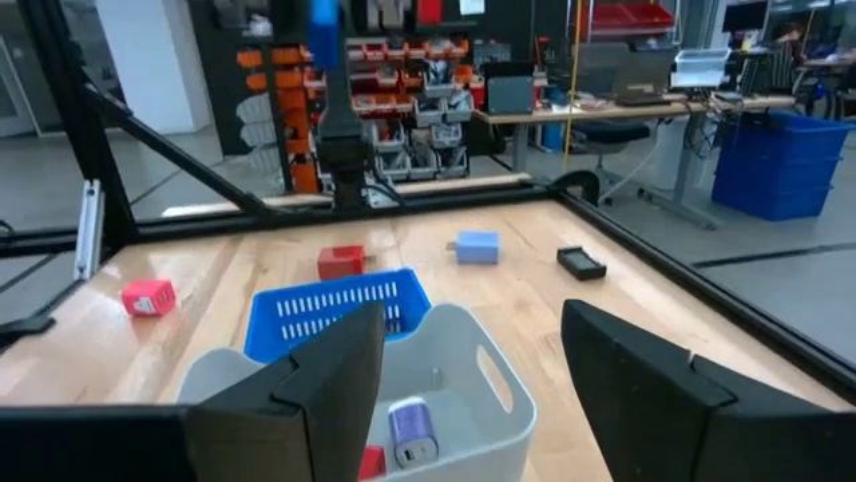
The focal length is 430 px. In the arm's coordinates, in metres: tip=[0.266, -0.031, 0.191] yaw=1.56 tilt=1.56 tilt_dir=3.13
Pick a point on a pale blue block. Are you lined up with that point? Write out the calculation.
Pale blue block: pixel (478, 248)
Where the gripper would land if it went straight down: below the image
Offset right in the image ≈ 0.043 m
Offset up in the image ≈ 0.413 m
Image right, in the arm's axes = (cos(yaw), sin(yaw)) = (cos(1.56), sin(1.56)) = (0.011, 1.000)
Image up, in the arm's axes = (-sin(yaw), cos(yaw)) = (-1.000, 0.011)
Move = offset right · image right + offset up · image up = 0.043 · (0.011, 1.000) + 0.413 · (-1.000, 0.011) = (-0.413, 0.048) m
New position = tip + move = (0.266, -0.031) + (-0.413, 0.048) = (-0.147, 0.017) m
Distance to move = √((-0.413)² + 0.048²) = 0.416 m
Lined up (within 0.02 m)? 0.416 ≥ 0.02, so no
